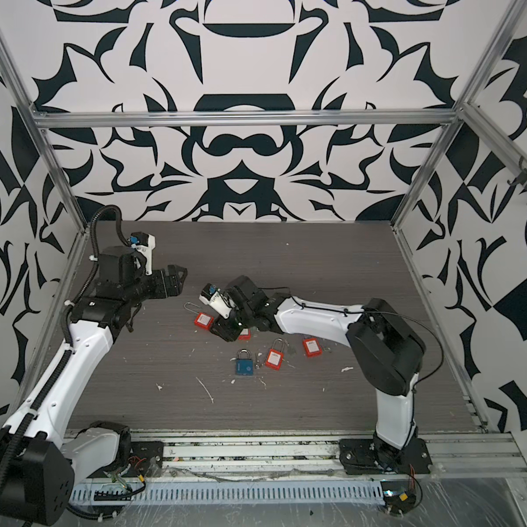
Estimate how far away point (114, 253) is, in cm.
60.6
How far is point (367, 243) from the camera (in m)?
1.20
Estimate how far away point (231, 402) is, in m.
0.84
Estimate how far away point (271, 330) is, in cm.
71.3
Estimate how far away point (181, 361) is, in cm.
90.4
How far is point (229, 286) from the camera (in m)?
0.75
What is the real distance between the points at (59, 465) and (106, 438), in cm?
21.3
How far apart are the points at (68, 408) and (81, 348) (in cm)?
8.3
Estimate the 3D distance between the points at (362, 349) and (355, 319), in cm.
5.1
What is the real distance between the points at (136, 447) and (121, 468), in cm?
6.2
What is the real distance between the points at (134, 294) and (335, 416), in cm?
57.3
